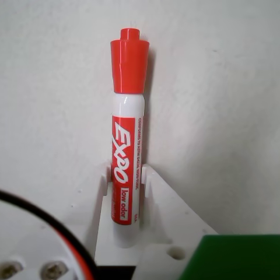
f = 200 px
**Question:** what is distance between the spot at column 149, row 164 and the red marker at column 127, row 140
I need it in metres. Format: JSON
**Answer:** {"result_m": 0.03}

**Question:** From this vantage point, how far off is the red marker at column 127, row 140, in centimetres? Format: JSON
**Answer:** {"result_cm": 13}

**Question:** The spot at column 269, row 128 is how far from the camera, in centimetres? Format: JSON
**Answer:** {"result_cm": 13}

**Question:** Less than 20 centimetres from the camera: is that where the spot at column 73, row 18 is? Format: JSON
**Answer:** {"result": true}

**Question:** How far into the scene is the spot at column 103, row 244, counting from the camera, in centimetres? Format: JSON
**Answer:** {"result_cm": 17}

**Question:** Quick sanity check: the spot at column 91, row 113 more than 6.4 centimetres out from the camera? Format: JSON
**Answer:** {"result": true}

